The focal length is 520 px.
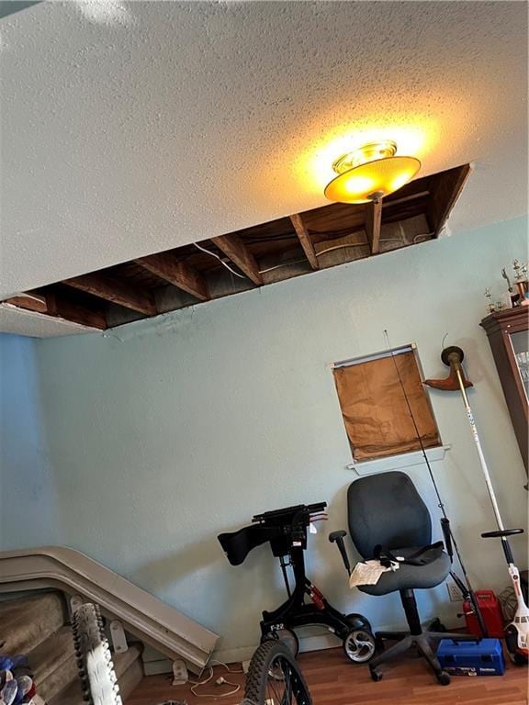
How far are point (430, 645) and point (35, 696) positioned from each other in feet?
6.76

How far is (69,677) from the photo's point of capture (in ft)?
10.3

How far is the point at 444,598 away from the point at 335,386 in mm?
1494

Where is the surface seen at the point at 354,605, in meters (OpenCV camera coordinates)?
(0.59, 1.65, 3.36)

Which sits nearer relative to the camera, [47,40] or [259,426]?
[47,40]

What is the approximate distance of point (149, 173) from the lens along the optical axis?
184cm

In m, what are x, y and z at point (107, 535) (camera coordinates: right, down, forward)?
(-1.14, 1.34, 3.77)

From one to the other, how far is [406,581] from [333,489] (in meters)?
0.82

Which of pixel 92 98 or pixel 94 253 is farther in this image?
pixel 94 253

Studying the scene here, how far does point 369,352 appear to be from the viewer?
352 cm

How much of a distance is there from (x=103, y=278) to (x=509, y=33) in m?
2.44

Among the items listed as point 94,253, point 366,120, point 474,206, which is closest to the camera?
point 366,120

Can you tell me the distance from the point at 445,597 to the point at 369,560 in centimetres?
64

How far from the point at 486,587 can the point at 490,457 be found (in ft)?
2.62

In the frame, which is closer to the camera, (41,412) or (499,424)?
(499,424)

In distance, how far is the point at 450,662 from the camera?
8.95ft

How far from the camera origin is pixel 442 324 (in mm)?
3443

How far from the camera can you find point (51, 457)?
3.91 meters

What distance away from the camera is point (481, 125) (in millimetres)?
2045

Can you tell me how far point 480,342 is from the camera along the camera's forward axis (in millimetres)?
3373

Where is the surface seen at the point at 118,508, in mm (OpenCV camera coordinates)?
(-1072, 1139, 3781)

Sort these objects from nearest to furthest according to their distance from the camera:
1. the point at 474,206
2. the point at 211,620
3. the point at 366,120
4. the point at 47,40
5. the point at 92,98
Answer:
the point at 47,40 → the point at 92,98 → the point at 366,120 → the point at 474,206 → the point at 211,620

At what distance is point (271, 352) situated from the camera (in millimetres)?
3650
